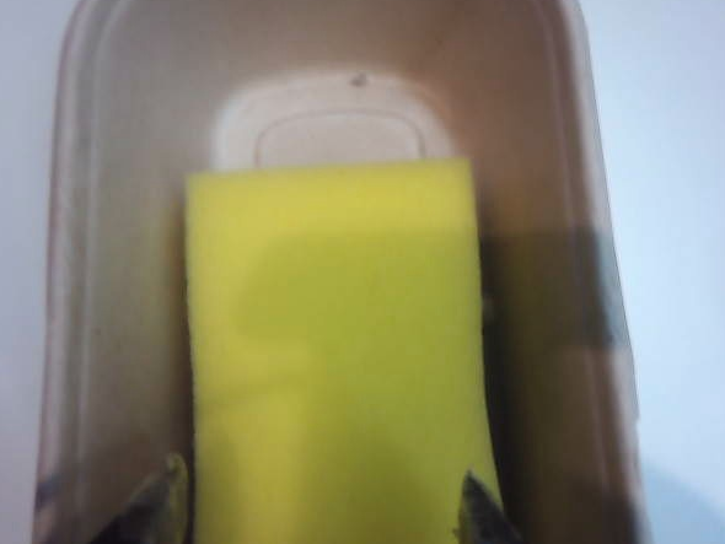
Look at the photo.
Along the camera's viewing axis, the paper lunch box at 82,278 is 11.5 cm out.
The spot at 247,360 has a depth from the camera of 12.0 cm.
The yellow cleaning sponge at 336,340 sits 12.0 cm from the camera.
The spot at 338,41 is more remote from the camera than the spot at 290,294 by 3.3 cm.
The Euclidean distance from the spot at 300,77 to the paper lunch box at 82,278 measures 8.3 cm.
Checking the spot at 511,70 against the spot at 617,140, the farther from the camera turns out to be the spot at 617,140.
